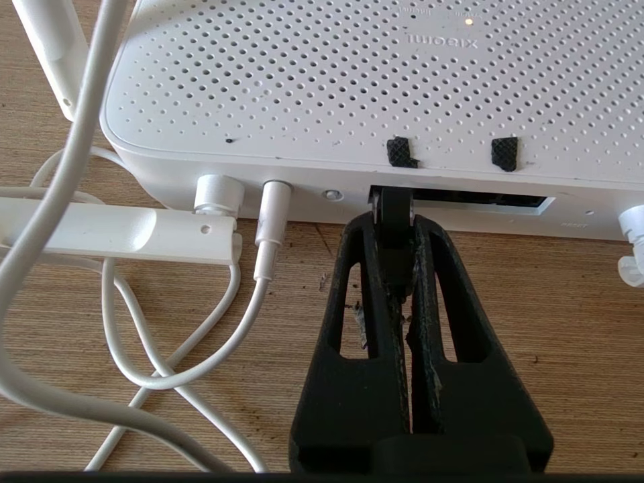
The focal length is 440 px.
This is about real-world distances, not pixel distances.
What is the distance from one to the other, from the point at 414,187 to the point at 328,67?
0.044m

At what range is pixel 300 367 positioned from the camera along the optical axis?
128mm

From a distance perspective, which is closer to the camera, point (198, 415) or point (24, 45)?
point (198, 415)

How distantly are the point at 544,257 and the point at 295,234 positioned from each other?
0.085 meters

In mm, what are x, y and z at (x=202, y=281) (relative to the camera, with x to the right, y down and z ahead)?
(-37, 12, 138)

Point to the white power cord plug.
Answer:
(272, 221)

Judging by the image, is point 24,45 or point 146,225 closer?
point 146,225

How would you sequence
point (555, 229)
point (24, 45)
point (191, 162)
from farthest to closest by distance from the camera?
point (24, 45) → point (555, 229) → point (191, 162)

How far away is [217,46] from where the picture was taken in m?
0.131

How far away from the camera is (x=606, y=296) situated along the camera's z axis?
0.449 feet

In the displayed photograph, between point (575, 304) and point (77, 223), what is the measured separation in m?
0.151

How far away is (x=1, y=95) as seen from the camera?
6.68 inches

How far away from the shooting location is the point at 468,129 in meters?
0.121

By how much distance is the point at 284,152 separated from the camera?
4.64 inches

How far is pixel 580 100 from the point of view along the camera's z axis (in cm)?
12.5

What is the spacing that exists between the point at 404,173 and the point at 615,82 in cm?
7.7

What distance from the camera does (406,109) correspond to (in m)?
0.123

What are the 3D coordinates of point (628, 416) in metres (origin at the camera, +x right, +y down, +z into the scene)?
(0.091, 0.052, 0.121)
